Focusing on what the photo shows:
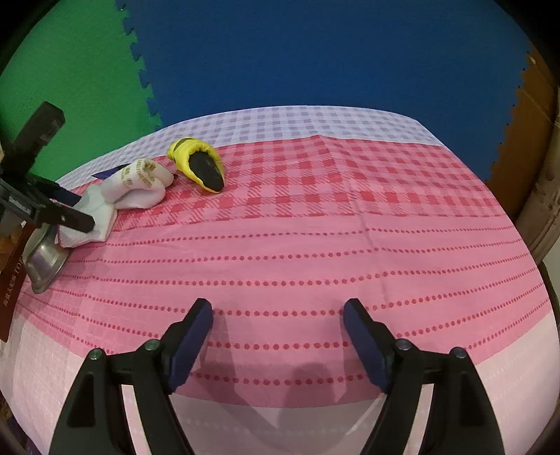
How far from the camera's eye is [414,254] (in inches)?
5.38

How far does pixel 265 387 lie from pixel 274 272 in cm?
7.3

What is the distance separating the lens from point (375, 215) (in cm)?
16.5

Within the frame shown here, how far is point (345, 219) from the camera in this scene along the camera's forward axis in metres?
0.164

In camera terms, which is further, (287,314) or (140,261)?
(140,261)

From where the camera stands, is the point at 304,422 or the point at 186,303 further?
the point at 186,303

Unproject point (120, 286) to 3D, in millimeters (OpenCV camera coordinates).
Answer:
(-130, 38, 142)

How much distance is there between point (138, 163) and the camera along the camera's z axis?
0.162m

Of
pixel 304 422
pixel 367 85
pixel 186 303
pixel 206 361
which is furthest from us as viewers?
pixel 367 85

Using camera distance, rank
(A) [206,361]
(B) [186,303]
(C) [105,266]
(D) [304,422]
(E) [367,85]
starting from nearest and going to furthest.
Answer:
1. (D) [304,422]
2. (A) [206,361]
3. (B) [186,303]
4. (C) [105,266]
5. (E) [367,85]

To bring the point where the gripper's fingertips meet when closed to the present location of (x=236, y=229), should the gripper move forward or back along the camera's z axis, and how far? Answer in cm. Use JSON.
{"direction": "forward", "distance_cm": 3.9}

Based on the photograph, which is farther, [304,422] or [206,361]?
[206,361]

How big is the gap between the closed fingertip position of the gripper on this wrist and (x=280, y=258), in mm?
31

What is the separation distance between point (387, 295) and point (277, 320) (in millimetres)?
70

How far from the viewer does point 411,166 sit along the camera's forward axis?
0.714 feet

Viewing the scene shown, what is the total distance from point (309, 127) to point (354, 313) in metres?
0.295

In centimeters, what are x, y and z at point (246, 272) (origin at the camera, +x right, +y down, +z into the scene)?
(-2.0, 2.1, 14.2)

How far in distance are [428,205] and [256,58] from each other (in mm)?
375

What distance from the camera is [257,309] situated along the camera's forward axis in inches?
4.90

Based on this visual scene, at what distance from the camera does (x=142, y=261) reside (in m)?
0.157

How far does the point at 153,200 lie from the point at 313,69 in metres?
0.360

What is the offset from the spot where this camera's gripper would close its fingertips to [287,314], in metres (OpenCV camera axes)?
(0.005, 0.006, -0.008)

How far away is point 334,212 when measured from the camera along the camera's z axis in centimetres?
17.1

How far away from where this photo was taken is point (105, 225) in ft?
0.589

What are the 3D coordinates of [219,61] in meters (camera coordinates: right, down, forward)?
(-0.108, -0.341, 0.290)

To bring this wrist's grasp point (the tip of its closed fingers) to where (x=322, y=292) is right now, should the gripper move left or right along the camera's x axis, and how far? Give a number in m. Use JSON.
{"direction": "right", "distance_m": 0.027}

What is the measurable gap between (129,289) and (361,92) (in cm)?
48.3
